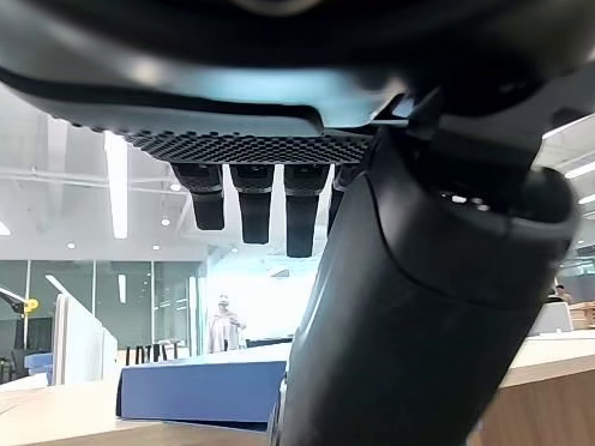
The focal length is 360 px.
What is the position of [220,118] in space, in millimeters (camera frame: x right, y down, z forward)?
(-14, -18, 64)

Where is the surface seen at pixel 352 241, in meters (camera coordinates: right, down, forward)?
(0.009, 0.003, 0.063)

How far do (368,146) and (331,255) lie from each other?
0.023m

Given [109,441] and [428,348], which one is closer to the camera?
[428,348]

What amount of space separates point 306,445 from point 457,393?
0.116 feet

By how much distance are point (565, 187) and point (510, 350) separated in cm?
2.7

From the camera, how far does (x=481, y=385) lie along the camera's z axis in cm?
6.2

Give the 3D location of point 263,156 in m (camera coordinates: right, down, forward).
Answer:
(-0.009, -0.017, 0.093)

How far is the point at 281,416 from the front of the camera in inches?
3.47

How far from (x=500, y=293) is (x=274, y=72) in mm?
46

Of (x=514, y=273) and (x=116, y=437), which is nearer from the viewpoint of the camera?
(x=514, y=273)

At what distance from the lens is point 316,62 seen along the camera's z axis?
50 mm

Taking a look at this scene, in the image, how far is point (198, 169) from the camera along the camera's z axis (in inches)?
5.07

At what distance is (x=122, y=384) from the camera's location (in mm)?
257

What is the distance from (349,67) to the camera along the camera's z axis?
0.051 metres

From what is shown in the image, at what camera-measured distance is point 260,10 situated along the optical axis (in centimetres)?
4.6

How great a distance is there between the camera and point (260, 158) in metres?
0.095

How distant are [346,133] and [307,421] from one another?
0.198ft

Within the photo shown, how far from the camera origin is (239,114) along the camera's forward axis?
2.44 inches

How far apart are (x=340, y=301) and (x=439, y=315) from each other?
16mm

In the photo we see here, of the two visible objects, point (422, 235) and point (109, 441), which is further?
point (109, 441)
